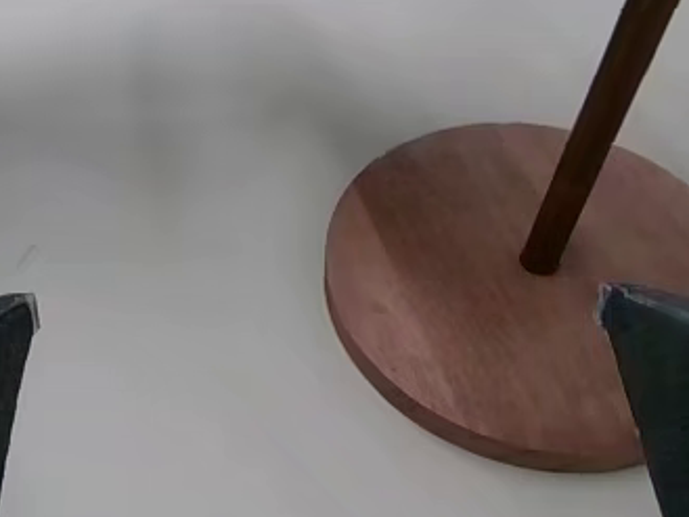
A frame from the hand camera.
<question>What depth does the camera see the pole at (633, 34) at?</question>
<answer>20.8 centimeters</answer>
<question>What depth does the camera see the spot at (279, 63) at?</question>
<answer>36.0 centimeters</answer>
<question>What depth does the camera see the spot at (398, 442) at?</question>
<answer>25.0 centimeters</answer>
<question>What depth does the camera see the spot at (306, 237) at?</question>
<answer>29.9 centimeters</answer>
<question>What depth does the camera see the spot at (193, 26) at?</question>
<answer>37.6 centimeters</answer>
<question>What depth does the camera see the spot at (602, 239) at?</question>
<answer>29.3 centimeters</answer>
